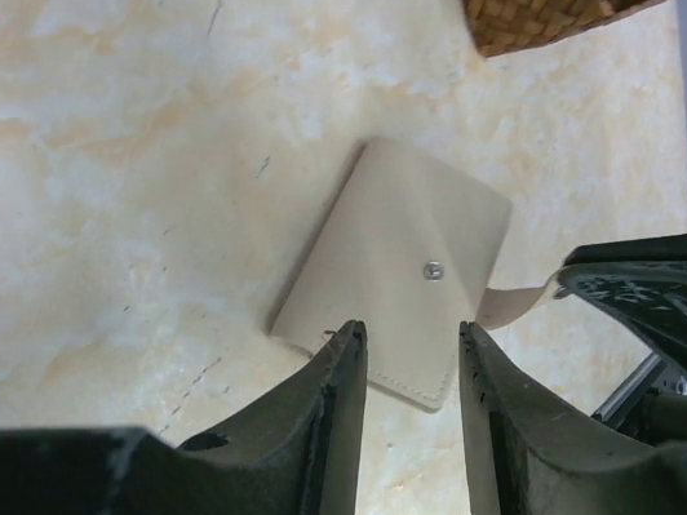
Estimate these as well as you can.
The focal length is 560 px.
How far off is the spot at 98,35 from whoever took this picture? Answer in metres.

Its depth is about 0.189 m.

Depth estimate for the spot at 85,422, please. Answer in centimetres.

Maybe 18.5 cm.

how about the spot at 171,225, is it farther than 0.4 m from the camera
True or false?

false

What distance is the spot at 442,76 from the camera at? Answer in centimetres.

That's 30.5 cm.

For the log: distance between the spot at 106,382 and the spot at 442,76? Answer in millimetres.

Somewhere around 225 mm.

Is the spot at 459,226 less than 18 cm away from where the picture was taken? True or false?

false

